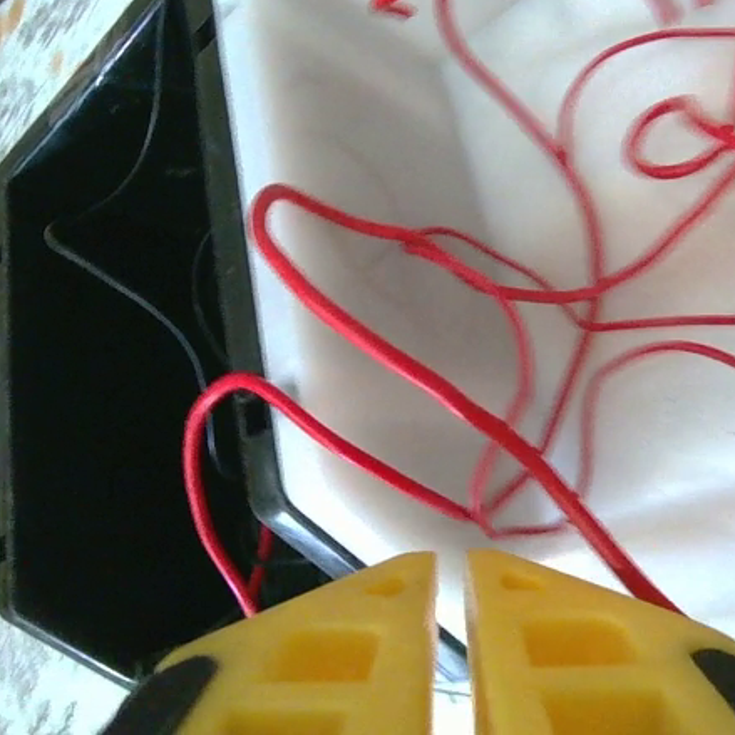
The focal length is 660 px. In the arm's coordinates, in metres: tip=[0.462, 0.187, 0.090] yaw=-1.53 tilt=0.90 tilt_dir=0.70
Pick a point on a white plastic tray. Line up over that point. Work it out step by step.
White plastic tray: pixel (355, 111)
Spot straight below the gripper: (642, 541)
Offset right in the image ≈ -0.043 m
Offset up in the image ≈ 0.102 m
Image right, in the arm's axes = (cos(yaw), sin(yaw)) = (cos(-1.53), sin(-1.53)) = (0.041, -0.999)
Image up, in the arm's axes = (-sin(yaw), cos(yaw)) = (0.999, 0.041)
Move = offset right × image right + offset up × image up = -0.043 × (0.041, -0.999) + 0.102 × (0.999, 0.041) = (0.100, 0.047) m
Goal = tip + move = (0.462, 0.187) + (0.100, 0.047) = (0.562, 0.234) m
Distance to move = √(0.100² + 0.047²) = 0.110 m
Already lined up (within 0.02 m)? 0.110 ≥ 0.02, so no
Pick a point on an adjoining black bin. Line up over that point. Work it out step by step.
Adjoining black bin: pixel (109, 576)
Spot straight below the gripper: (642, 541)
Offset right in the image ≈ -0.149 m
Offset up in the image ≈ -0.012 m
Image right, in the arm's axes = (cos(yaw), sin(yaw)) = (cos(-1.53), sin(-1.53)) = (0.041, -0.999)
Image up, in the arm's axes = (-sin(yaw), cos(yaw)) = (0.999, 0.041)
Move = offset right × image right + offset up × image up = -0.149 × (0.041, -0.999) + (-0.012) × (0.999, 0.041) = (-0.018, 0.148) m
Goal = tip + move = (0.462, 0.187) + (-0.018, 0.148) = (0.444, 0.335) m
Distance to move = √((-0.018)² + 0.148²) = 0.149 m
Already lined up (within 0.02 m)? 0.149 ≥ 0.02, so no
